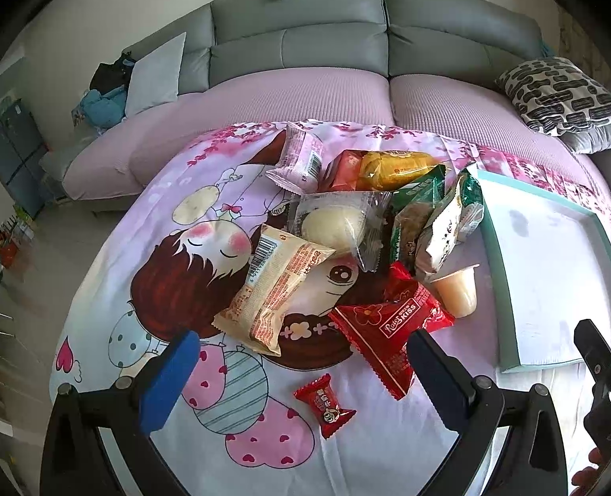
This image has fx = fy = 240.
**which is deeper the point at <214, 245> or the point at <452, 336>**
The point at <214, 245>

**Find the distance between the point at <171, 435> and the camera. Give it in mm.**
Approx. 131 mm

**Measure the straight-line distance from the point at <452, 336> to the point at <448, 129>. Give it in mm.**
Approx. 407 mm

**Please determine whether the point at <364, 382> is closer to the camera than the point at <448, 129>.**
Yes

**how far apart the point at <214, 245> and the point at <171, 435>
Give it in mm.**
Approx. 189 mm

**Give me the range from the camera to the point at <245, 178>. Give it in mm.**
Approx. 293 mm

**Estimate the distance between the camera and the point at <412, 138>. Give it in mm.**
Approx. 330 mm

